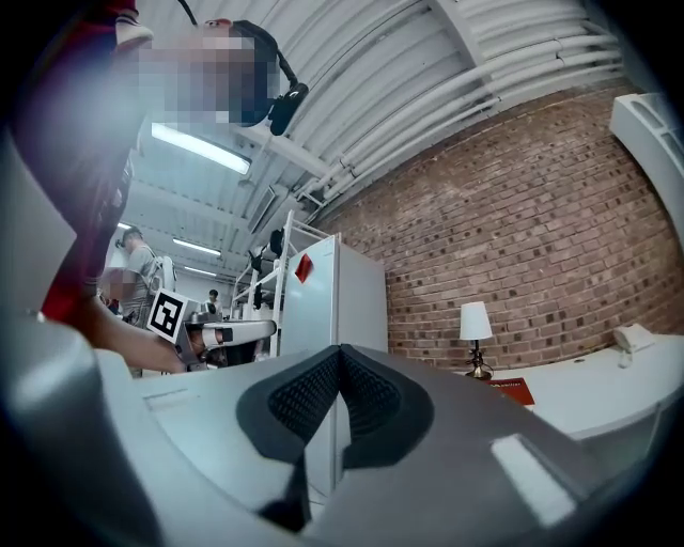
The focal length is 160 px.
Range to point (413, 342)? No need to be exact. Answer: about 99cm
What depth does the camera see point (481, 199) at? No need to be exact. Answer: about 83cm
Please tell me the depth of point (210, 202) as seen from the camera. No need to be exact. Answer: about 238cm
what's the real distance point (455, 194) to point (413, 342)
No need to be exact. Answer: about 110cm
